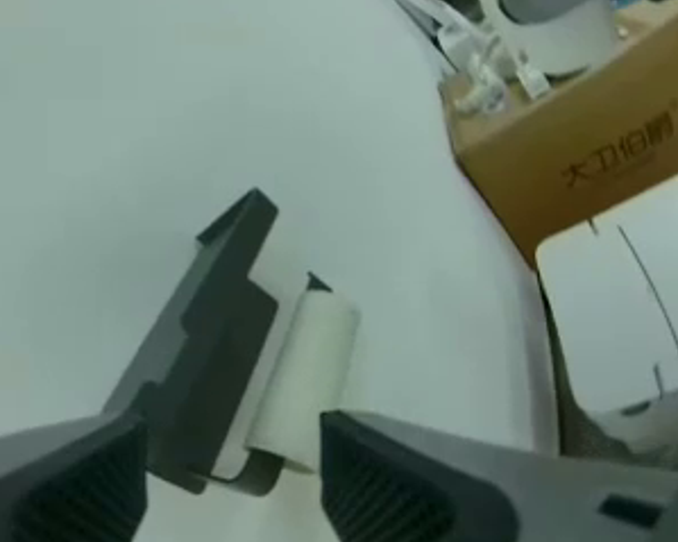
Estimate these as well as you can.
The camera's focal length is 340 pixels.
Question: Give the depth of the holder at (212, 329) relative to the camera.
Answer: Approx. 14.9 cm

Question: Can you estimate how far the holder at (212, 329) is from pixel (234, 23)?
Answer: Approx. 51.3 cm

Question: Pixel (266, 409) is how far from pixel (375, 19)?
Answer: Approx. 140.5 cm

Question: Pick the farther one: pixel (1, 91) or pixel (187, 339).
Answer: Pixel (1, 91)

Question: Find the distance between pixel (375, 19) and the camera.
Answer: Approx. 112.5 cm

